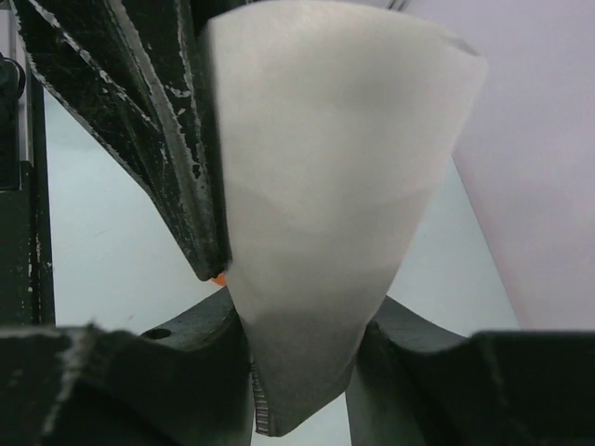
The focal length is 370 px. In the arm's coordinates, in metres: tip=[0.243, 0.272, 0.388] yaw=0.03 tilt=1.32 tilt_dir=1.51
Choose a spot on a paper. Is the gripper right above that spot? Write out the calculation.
Paper: pixel (344, 99)
Where the gripper would land: (298, 266)
Gap right in the image ≈ -0.023 m (as if seen from straight overhead; perspective puts the point's pixel right of the landing spot)
Gap up in the image ≈ 0.001 m
Image right, in the arm's axes = (cos(yaw), sin(yaw)) = (cos(0.03), sin(0.03)) = (1.000, 0.030)
Image up, in the arm's axes = (-sin(yaw), cos(yaw)) = (-0.030, 1.000)
Move = gap right × image right + gap up × image up = -0.023 × (1.000, 0.030) + 0.001 × (-0.030, 1.000) = (-0.023, 0.000) m
New position = tip + move = (0.243, 0.272) + (-0.023, 0.000) = (0.220, 0.272) m
Length of the move = √((-0.023)² + 0.000²) = 0.023 m
Lined up (within 0.02 m)? 0.023 ≥ 0.02, so no
